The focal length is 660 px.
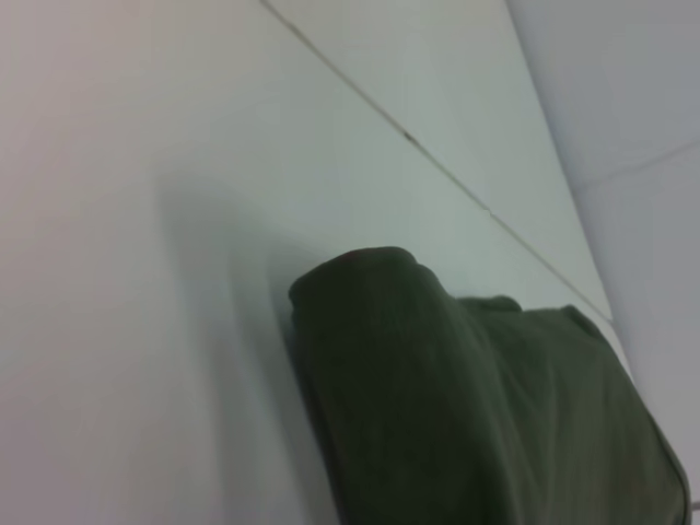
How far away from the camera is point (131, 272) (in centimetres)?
17.4

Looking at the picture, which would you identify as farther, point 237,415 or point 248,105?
point 248,105

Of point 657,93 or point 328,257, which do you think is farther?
point 657,93

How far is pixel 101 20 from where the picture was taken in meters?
0.203

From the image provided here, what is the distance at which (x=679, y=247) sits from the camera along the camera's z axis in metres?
0.765

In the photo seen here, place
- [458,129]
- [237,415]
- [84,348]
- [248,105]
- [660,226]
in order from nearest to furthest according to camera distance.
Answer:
[84,348], [237,415], [248,105], [458,129], [660,226]

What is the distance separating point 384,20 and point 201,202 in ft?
0.931

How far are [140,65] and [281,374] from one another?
0.351 ft

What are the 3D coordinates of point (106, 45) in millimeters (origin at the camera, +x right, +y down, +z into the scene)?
(-70, -66, 200)

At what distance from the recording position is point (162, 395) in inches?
6.56

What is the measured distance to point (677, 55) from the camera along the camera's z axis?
2.722 feet

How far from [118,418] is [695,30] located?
889 millimetres

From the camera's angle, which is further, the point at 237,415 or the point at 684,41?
the point at 684,41

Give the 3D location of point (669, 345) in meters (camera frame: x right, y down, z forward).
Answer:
(0.360, 0.086, 0.739)

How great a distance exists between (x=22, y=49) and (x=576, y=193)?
30.89 inches

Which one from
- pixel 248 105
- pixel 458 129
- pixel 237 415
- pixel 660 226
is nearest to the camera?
pixel 237 415

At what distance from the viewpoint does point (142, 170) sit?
19.3 cm

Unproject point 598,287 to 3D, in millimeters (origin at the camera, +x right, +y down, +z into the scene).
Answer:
(295, 23, 773)

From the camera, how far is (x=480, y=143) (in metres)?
0.549

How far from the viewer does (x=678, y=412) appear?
28.06 inches

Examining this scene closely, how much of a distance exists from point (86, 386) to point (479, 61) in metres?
0.599

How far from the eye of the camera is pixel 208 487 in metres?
0.168

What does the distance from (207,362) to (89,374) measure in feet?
0.125
